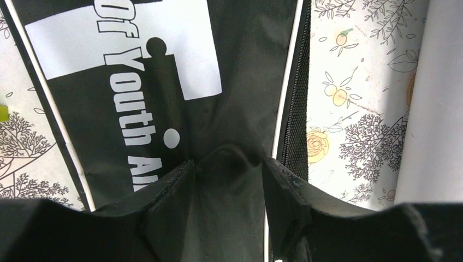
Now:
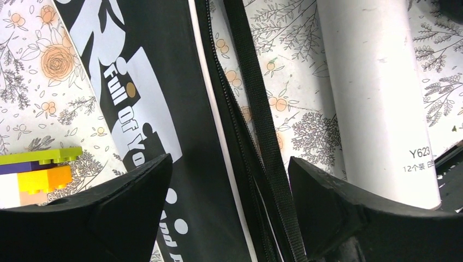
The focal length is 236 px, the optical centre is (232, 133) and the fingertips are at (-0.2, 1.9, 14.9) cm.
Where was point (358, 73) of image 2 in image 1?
out of view
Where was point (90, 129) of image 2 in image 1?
[28, 81]
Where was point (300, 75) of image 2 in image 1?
[373, 62]
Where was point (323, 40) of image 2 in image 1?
[427, 19]
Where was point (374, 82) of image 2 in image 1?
out of view
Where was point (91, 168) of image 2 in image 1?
[28, 145]
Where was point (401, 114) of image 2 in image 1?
out of view
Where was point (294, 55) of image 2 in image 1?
[374, 31]
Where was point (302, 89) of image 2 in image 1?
[370, 82]
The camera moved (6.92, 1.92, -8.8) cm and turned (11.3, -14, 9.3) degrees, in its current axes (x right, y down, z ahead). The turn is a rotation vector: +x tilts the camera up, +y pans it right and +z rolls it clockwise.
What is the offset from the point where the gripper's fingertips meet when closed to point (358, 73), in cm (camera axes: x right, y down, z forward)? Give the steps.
In image 1: out of view, so can't triangulate
Depth ≈ 18.4 cm
Right of the camera = (x − centre x) × depth / focal length = (358 − 232) × 18.4 / 236 = 9.8 cm
Down from the camera = (y − centre y) × depth / focal length = (73 − 133) × 18.4 / 236 = -4.7 cm
From the fingertips = (right, down, depth) − fingertips = (9.8, -4.7, 18.4) − (-0.2, 1.9, 14.9) = (10.0, -6.6, 3.5) cm
Is that point where the fingertips would close? no
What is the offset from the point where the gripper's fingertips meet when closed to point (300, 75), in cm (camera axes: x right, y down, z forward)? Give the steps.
In image 1: (373, 62)
Lens distortion: small
Without the rotation = (373, 62) rotated by (-11.3, 14, -9.3) degrees = (443, 72)
Shift in x = 443 − 300 = 143 px
Pixels from centre = 443 − 232 = 211 px
Depth = (focal length × move right − pixels from centre × move ahead) / shift = (236 × 6.92 − 211 × (-8.8)) / 143 = (1633.12 − (-1856.8)) / 143 = 3489.92 / 143 = 24.4 cm
Right of the camera = (x − centre x) × depth / focal length = (300 − 232) × 24.4 / 236 = 7.0 cm
Down from the camera = (y − centre y) × depth / focal length = (75 − 133) × 24.4 / 236 = -6.0 cm
From the fingertips = (right, down, depth) − fingertips = (7.0, -6.0, 24.4) − (-0.2, 1.9, 14.9) = (7.2, -7.9, 9.5) cm
Is that point where the fingertips would close? no
